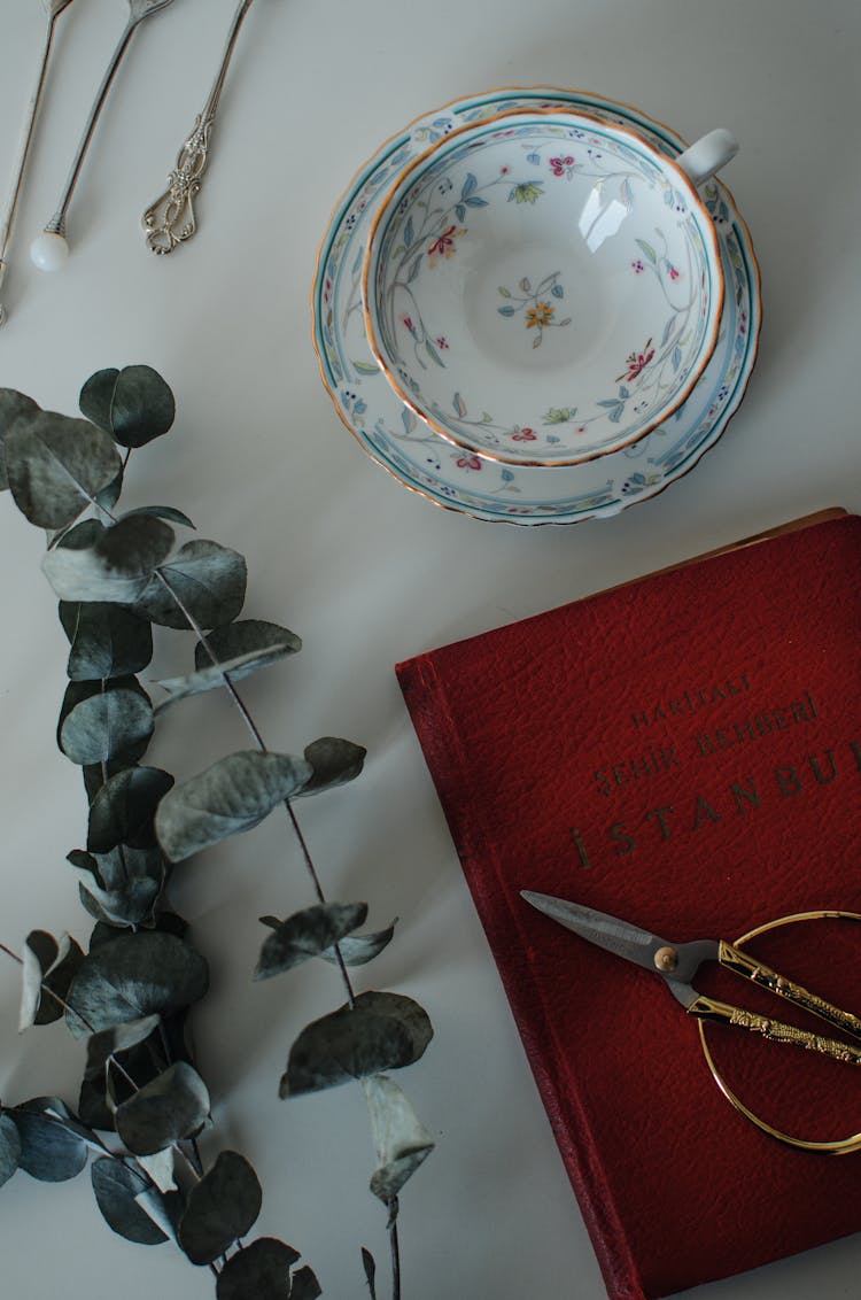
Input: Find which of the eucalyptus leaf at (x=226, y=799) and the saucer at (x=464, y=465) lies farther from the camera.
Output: The saucer
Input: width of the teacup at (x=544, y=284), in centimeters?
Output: 11.8 centimeters
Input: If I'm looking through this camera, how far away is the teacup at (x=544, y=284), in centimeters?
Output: 52.5 centimeters
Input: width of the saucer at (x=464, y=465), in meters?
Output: 0.143 meters
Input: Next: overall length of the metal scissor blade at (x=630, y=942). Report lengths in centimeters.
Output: 5.9 centimeters
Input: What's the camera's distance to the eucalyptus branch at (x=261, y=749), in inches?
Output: 19.7 inches
